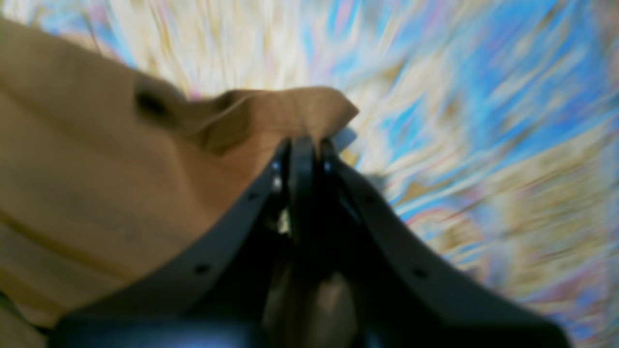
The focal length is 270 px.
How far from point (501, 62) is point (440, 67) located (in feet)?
0.126

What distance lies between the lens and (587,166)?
0.563 feet

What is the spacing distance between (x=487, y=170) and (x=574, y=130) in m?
0.063

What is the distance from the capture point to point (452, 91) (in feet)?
0.524

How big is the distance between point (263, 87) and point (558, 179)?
197mm

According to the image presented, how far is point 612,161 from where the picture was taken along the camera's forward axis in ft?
0.566

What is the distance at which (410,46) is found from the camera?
0.154 metres

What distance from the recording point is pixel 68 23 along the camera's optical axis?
0.465 ft

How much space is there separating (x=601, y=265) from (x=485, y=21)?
18.6cm

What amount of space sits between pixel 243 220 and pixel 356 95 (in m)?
0.111

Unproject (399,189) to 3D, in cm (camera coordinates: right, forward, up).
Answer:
(5.6, 16.5, -1.0)

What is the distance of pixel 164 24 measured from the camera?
0.145 meters

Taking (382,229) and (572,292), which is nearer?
(382,229)

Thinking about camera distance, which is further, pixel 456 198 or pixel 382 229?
pixel 456 198

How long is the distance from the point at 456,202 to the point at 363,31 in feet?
0.391

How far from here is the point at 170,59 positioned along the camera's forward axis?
14.7cm

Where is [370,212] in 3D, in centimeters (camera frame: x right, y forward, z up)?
(1.8, 7.8, -1.1)

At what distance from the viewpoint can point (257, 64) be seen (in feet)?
0.493

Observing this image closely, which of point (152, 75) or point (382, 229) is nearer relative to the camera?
point (382, 229)

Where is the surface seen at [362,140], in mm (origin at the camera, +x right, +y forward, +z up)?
(32, 160, 21)

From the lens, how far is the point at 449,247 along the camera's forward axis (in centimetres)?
17.2
